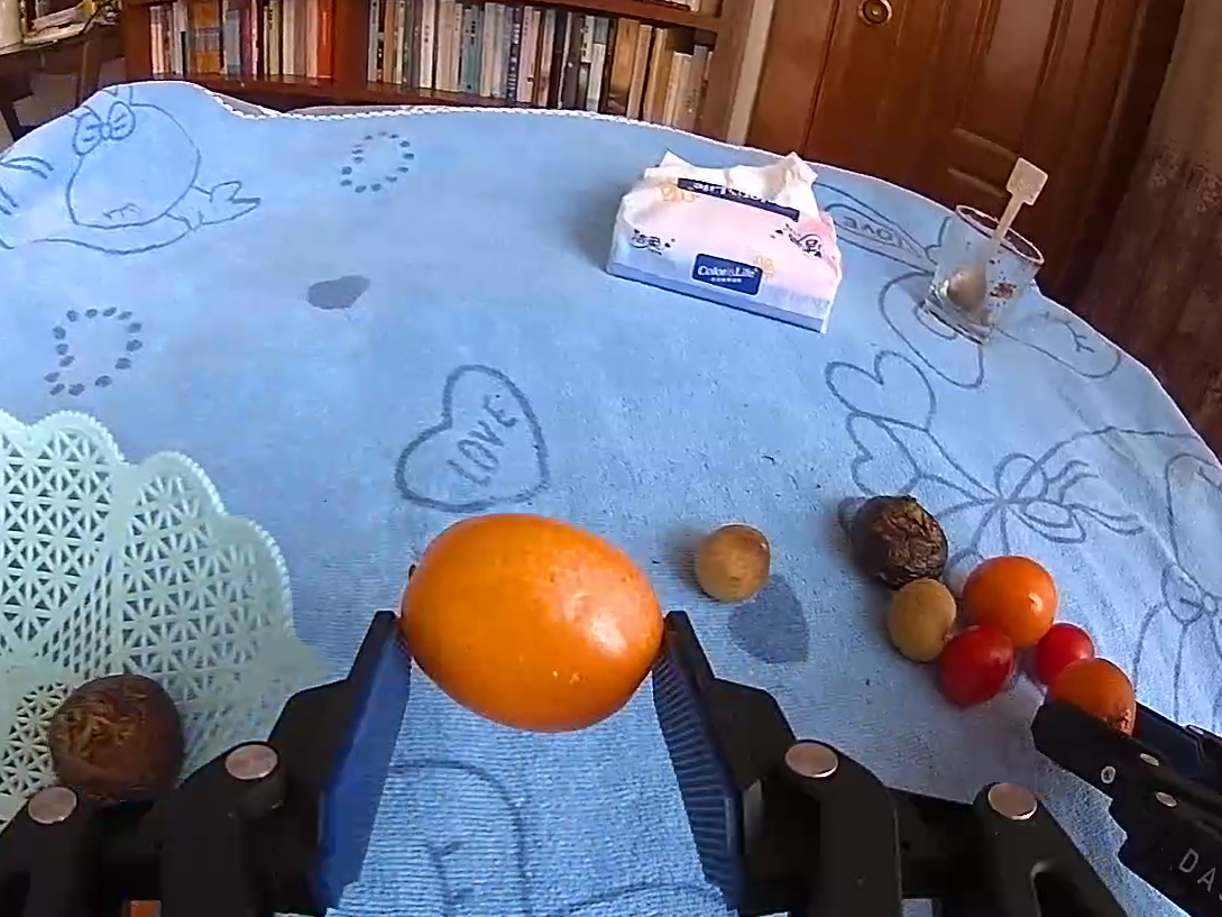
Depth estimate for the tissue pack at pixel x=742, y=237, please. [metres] 0.343
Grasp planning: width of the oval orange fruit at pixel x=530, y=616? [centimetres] 4.2
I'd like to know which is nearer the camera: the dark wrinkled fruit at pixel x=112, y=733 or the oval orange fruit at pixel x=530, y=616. oval orange fruit
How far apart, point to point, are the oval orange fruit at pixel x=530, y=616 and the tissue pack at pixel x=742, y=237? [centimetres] 30.2
